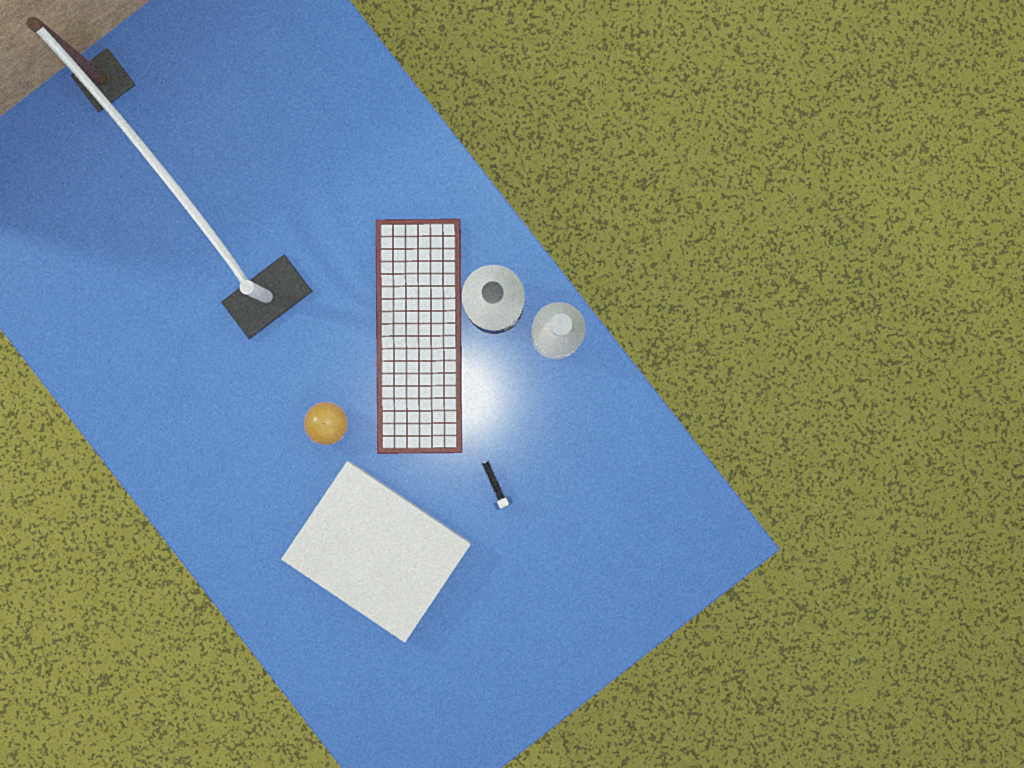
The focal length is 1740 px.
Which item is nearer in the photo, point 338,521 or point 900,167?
point 338,521

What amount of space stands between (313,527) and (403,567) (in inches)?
5.84

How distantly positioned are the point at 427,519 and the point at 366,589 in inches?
5.50

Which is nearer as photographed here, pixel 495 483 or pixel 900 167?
pixel 495 483

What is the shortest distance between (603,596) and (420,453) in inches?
13.97

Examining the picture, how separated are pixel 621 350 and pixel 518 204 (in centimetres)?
72.7

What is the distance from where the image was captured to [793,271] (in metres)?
3.304

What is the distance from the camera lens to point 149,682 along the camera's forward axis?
129.54 inches

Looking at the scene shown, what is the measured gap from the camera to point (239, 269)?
8.166ft

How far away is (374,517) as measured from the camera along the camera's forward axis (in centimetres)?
261.5

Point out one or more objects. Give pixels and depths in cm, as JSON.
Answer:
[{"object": "bolt", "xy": [496, 487], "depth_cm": 263.8}, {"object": "keyboard", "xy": [418, 336], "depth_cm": 264.5}]

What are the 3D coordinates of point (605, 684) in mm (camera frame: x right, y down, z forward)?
(143, 459, 2650)

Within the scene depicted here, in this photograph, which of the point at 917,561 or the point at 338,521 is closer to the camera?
the point at 338,521

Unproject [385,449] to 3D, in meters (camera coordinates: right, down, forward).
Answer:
(-0.193, 0.100, 2.642)

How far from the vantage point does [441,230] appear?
2645 millimetres

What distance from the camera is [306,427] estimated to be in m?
2.610

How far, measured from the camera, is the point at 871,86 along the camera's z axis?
10.860ft

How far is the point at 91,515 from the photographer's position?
3296 millimetres
